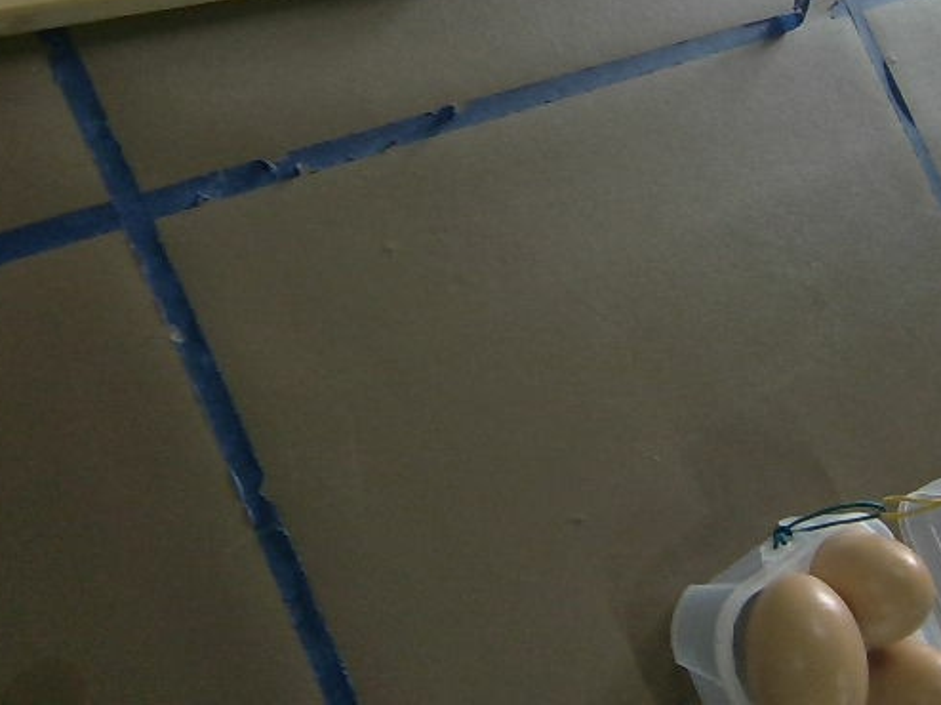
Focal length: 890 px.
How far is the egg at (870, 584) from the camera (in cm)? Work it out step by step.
Real span ≈ 3.4 cm
Edges: (846, 603), (914, 551)
Span in pixels = √((914 - 846)² + (603 - 551)²) = 86 px
Depth = focal length · real span / span in pixels = 890 · 3.4 / 86 = 35.2 cm
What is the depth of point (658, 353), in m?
0.381
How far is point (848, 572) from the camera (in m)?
0.338
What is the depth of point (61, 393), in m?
0.277
